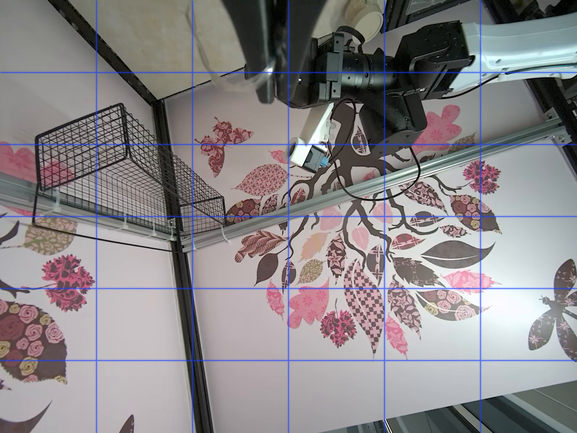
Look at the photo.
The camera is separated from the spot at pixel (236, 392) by 0.593 meters.
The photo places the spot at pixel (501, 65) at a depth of 0.341 meters.
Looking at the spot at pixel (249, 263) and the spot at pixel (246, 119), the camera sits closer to the spot at pixel (249, 263).
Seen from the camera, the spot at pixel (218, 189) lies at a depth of 0.726 meters.
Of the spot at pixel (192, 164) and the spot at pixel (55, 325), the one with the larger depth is the spot at pixel (192, 164).
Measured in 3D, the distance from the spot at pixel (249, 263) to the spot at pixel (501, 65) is 0.590 meters.
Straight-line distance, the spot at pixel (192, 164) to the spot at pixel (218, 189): 0.126 meters.
